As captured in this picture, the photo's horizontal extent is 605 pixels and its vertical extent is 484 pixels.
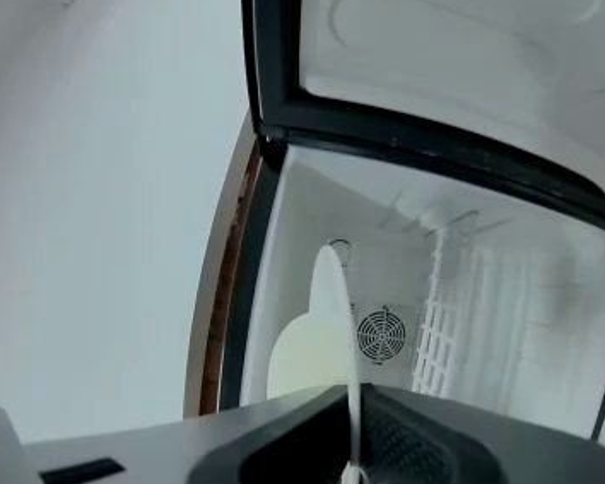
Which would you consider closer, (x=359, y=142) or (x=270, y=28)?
(x=270, y=28)

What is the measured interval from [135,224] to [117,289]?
150mm

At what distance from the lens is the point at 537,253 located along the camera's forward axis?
300 millimetres

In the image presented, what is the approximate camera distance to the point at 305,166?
231 millimetres

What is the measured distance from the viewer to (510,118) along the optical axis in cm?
12.8

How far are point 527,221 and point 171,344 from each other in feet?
2.081

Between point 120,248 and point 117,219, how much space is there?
0.232ft

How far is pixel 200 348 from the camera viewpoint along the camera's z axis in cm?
56.6

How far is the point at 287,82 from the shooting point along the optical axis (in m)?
0.156

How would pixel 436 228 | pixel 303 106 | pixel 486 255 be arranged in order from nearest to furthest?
pixel 303 106 → pixel 436 228 → pixel 486 255

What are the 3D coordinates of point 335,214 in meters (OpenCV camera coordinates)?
(0.046, -0.039, 0.360)

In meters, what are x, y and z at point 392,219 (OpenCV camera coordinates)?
(0.119, -0.031, 0.330)

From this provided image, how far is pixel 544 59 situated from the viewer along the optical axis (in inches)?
3.78

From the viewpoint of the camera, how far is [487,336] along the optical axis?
14.03 inches

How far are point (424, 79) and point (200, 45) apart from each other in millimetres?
776

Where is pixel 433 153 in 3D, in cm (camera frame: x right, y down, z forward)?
(8.9, -6.4, 16.1)

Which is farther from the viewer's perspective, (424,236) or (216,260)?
(216,260)

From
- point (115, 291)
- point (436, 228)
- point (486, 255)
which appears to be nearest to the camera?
point (436, 228)

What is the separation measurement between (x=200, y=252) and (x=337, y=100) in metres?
0.452

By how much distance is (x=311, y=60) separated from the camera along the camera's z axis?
0.475 feet

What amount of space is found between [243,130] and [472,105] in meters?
0.540

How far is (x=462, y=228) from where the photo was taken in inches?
10.35

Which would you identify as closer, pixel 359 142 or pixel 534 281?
pixel 359 142
